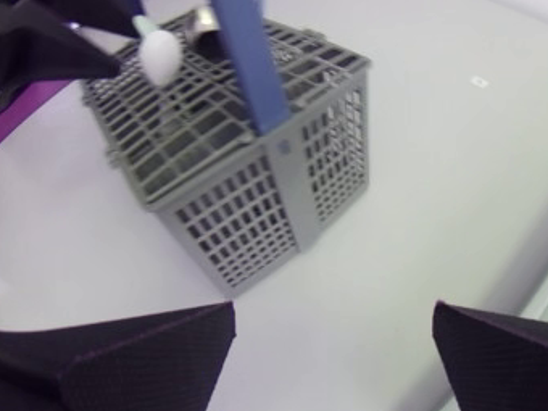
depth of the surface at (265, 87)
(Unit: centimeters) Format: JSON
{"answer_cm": 15.8}
